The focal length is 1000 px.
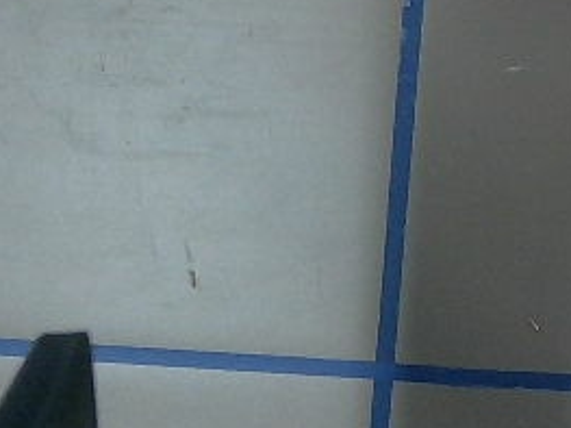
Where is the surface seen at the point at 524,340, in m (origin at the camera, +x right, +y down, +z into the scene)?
(0.122, 0.064, 0.520)

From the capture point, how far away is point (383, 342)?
1.720ft

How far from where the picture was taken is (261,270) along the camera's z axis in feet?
1.700

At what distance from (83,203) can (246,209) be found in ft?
0.271

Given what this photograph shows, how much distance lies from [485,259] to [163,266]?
16.3cm

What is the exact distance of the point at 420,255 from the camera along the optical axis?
51.2 cm

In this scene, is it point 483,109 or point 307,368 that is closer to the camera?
point 483,109

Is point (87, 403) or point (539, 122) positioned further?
point (539, 122)

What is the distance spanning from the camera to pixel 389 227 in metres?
0.509

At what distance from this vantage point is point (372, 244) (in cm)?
51.2

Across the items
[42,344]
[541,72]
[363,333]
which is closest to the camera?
[42,344]

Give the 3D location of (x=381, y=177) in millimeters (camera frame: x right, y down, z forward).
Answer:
(48, -19, 502)

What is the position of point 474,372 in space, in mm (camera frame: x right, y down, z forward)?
(97, 81, 526)

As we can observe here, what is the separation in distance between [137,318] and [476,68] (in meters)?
0.214

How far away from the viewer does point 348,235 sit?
1.677 feet

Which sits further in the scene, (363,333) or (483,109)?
(363,333)

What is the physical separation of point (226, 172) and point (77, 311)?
10.7 cm

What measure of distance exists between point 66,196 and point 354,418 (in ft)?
0.616

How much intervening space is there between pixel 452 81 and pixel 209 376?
7.77 inches

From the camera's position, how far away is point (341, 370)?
52.9 centimetres

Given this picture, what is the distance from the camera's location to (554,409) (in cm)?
52.8

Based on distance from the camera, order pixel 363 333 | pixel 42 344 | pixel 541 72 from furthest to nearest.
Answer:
pixel 363 333
pixel 541 72
pixel 42 344

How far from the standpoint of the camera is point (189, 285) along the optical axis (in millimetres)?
523
